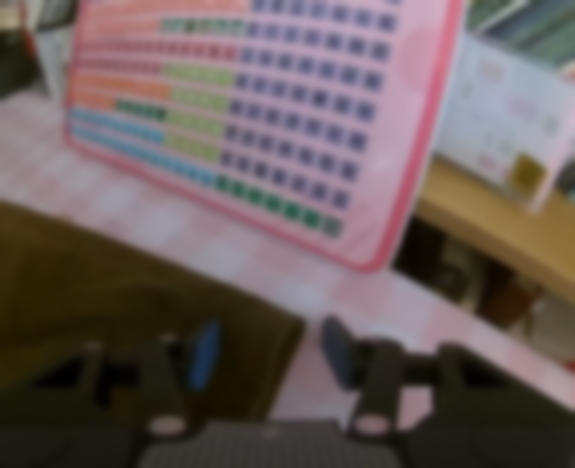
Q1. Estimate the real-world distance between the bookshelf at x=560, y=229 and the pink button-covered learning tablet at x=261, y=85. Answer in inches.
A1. 7.7

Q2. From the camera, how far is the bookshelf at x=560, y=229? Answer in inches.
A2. 6.3

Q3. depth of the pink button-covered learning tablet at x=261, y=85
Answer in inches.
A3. 7.0

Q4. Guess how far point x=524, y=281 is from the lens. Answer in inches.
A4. 9.4

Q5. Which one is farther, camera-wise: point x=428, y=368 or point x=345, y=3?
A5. point x=345, y=3

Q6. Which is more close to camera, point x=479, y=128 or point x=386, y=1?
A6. point x=386, y=1

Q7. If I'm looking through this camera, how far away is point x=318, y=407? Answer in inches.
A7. 5.5

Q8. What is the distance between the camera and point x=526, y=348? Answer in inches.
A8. 6.1

